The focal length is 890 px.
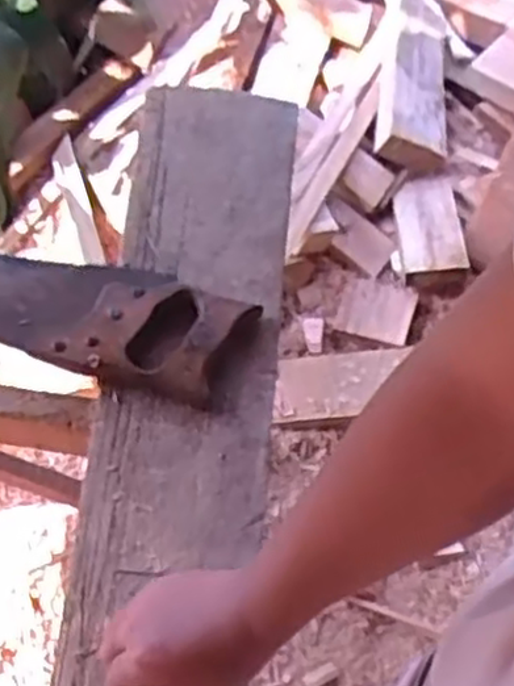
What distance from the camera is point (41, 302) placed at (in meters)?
0.79

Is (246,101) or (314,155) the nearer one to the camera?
(246,101)

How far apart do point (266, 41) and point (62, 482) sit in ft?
3.03

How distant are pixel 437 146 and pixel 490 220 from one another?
18.2cm

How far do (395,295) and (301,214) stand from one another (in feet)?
0.67

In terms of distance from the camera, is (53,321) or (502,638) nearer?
(502,638)

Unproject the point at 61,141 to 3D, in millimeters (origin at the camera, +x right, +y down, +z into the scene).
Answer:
(-330, -333, 1523)

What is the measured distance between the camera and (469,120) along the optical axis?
170.4 cm

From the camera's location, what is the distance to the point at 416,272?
1.49 meters

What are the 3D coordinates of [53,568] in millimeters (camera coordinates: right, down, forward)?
(-281, 310, 1178)

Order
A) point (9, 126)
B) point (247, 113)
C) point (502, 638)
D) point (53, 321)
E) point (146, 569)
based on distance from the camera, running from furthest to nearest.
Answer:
point (9, 126), point (247, 113), point (53, 321), point (146, 569), point (502, 638)

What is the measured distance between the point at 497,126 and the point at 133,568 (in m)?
1.26

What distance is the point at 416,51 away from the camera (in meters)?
1.67

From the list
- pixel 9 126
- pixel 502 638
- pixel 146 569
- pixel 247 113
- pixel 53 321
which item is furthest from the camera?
pixel 9 126

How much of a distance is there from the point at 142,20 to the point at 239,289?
971 mm

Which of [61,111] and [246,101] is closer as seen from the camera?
[246,101]

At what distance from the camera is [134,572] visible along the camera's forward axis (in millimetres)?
696

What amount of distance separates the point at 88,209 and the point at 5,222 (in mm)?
138

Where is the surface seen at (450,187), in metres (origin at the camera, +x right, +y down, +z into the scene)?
(0.323, -0.257, 1.602)

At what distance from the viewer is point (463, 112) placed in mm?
1709

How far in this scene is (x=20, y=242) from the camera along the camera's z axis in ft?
4.95

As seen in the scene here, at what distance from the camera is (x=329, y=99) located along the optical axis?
5.605 ft

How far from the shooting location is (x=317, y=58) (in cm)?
171.7
